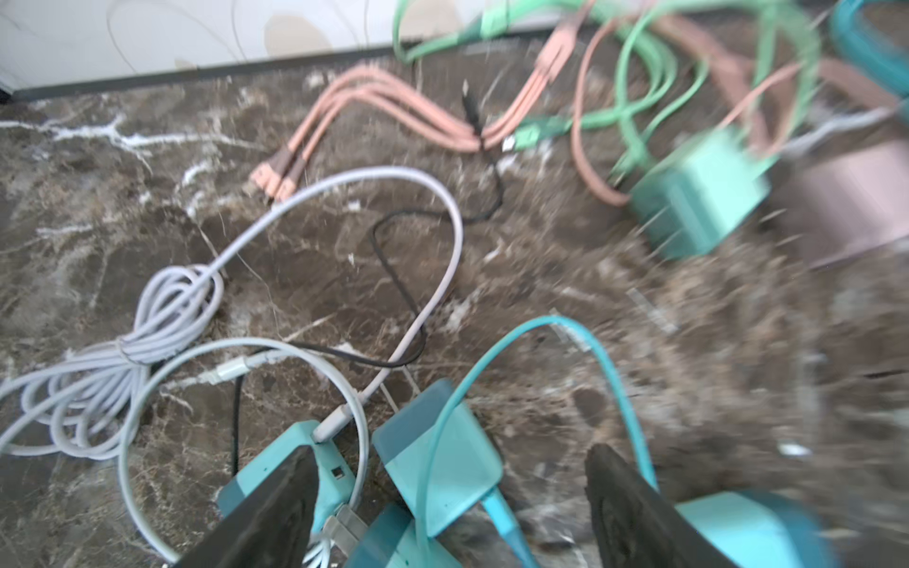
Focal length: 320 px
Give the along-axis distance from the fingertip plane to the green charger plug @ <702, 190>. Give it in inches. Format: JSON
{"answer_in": 3.3}
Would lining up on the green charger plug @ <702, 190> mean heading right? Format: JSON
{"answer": true}
